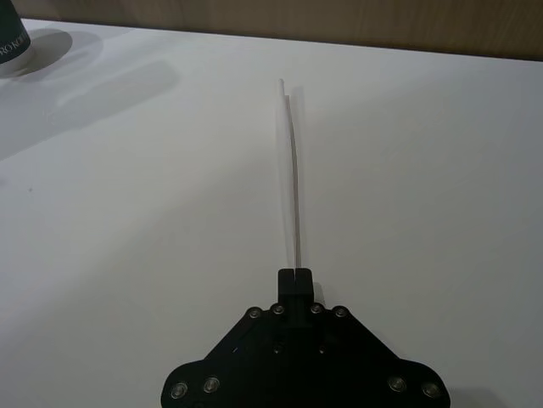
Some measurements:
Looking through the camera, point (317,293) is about 0.181 m away.
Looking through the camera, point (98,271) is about 0.193 m away.
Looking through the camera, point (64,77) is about 0.309 m away.
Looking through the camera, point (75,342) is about 0.170 m away.
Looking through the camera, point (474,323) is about 0.169 m away.
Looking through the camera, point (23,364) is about 0.165 m away.
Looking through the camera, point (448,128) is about 0.254 m away.
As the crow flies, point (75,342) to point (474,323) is 0.205 m.
